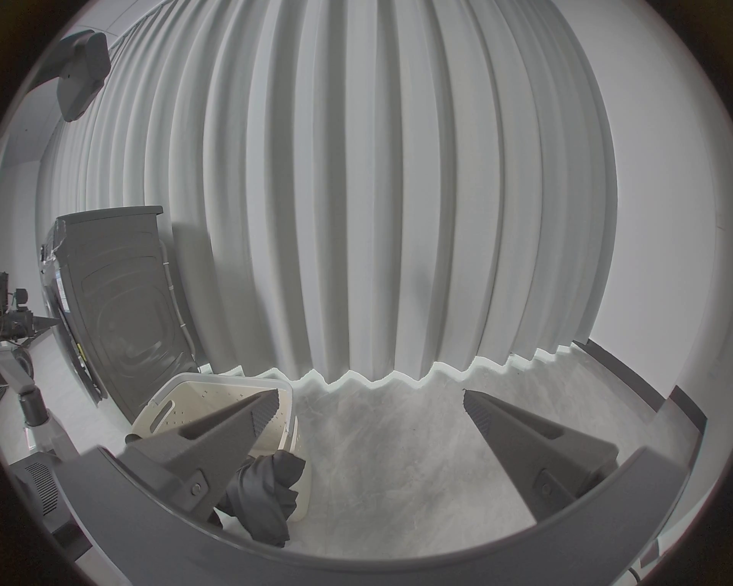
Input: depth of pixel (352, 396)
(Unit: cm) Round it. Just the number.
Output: 80
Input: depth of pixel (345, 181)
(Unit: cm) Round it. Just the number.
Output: 66
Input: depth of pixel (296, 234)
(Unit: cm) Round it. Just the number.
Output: 71
